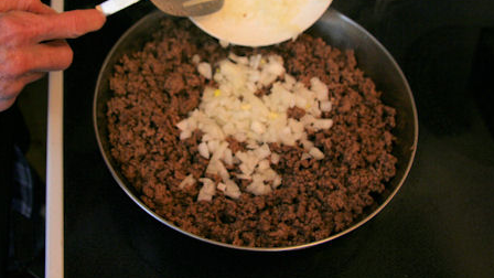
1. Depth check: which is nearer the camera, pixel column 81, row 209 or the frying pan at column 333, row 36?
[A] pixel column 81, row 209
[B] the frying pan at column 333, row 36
[A]
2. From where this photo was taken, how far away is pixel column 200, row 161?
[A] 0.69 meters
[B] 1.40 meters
[A]
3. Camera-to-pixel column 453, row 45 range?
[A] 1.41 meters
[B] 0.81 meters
[B]
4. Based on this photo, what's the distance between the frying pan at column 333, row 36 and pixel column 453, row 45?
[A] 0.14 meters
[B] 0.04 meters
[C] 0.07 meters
[A]
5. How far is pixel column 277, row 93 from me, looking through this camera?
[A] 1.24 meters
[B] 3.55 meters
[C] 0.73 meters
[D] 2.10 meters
[C]
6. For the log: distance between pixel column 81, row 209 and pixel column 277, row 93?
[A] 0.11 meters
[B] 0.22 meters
[B]
